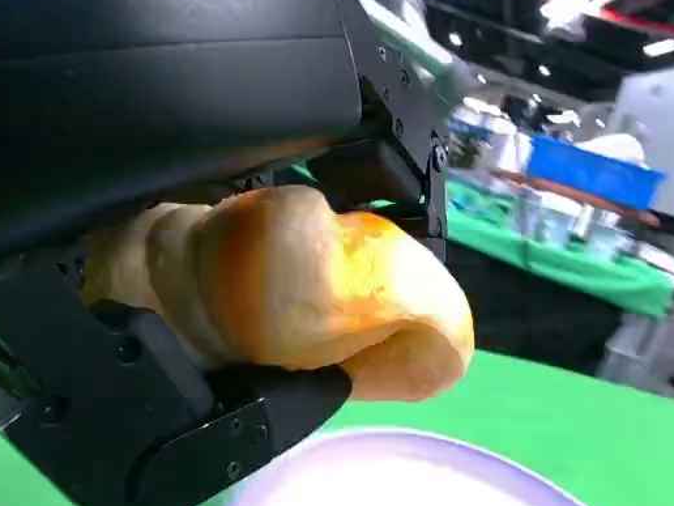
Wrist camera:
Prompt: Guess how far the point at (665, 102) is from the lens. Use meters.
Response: 1.213

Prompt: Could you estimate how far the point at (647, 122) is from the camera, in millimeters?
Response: 1252

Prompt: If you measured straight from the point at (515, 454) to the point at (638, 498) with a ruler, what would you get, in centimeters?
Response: 8.4

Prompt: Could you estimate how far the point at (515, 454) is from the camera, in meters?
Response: 0.332

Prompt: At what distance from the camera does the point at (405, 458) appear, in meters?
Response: 0.265

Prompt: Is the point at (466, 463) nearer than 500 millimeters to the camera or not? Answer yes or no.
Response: yes

